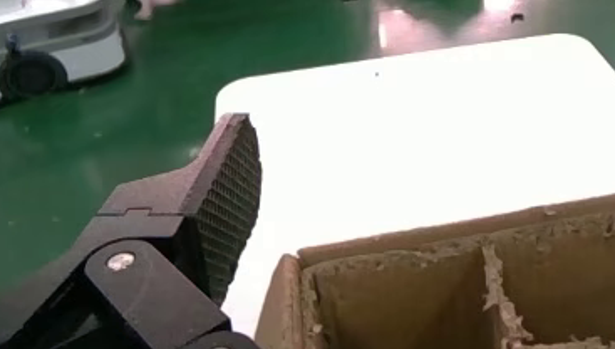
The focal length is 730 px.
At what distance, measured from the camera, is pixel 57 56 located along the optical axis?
2594mm

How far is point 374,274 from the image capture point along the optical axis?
0.439 metres

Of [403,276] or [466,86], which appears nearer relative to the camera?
[403,276]

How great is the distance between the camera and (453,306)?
0.453m

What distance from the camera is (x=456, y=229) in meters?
0.430

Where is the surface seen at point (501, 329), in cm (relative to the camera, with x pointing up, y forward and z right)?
(-8.2, 38.5, 10.3)

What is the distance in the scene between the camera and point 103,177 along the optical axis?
226.5 centimetres

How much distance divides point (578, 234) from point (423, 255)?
0.096 m

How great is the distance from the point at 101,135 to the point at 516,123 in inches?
69.02

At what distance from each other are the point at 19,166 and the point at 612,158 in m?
1.928

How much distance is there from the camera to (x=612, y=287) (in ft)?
1.493

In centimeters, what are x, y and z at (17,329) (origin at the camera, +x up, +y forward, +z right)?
(-1.9, 10.0, -3.5)

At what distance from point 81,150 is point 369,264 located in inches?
81.86

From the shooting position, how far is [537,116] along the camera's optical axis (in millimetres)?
946

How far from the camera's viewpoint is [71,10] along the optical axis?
2.463m

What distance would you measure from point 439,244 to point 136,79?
94.61 inches

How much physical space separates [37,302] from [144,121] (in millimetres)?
2420

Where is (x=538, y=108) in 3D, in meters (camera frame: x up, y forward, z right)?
(0.089, 0.964, 0.316)

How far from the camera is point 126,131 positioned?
2434 millimetres
